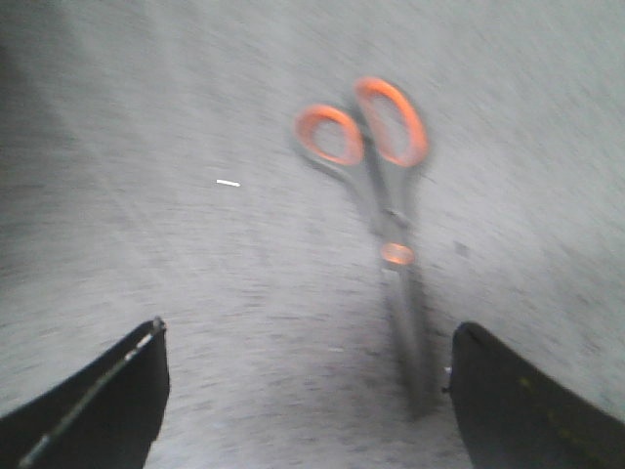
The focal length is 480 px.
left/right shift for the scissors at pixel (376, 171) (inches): right by 1.4
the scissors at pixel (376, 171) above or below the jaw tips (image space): above
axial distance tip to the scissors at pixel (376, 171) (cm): 16.7
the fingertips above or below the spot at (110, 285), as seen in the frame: below
